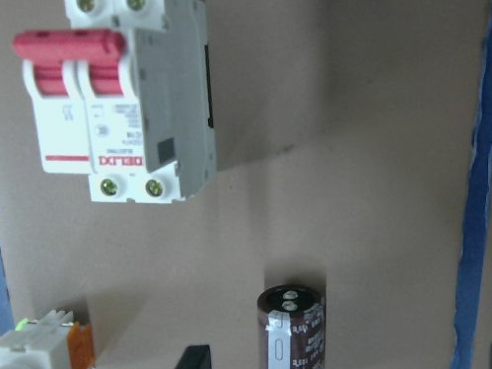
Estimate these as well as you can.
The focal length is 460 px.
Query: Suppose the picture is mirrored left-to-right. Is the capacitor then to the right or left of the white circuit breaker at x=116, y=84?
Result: Left
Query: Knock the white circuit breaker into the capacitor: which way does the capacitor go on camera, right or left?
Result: Right
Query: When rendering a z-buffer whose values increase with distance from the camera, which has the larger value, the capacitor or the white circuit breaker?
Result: The capacitor
